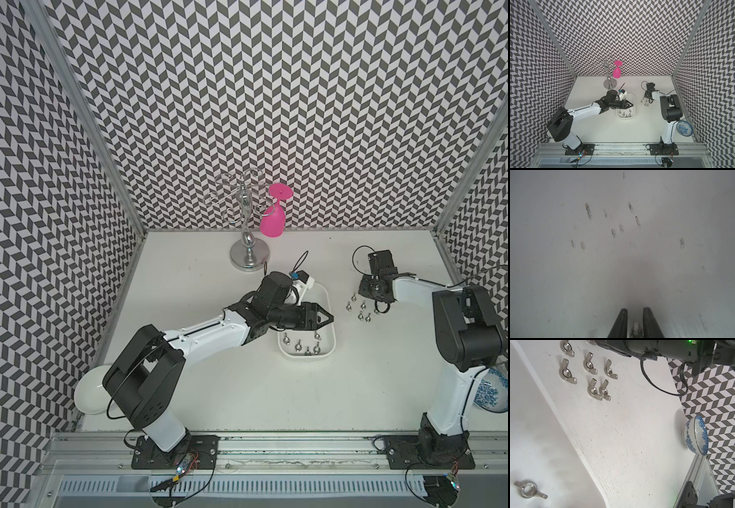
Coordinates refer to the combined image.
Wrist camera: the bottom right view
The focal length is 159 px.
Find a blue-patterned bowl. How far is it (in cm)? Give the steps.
Position in the image: (695, 437)
Opposite edges: (695, 416), (696, 453)
Size in pixels = sqrt((696 - 695)**2 + (453 - 416)**2) = 37 px
Physical size ~ 10.5 cm
Depth = focal length * physical size / size in pixels = 159 * 10.5 / 37 = 45.1 cm
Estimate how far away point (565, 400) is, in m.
0.21
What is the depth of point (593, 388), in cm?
25.0
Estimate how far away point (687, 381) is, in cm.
53.5
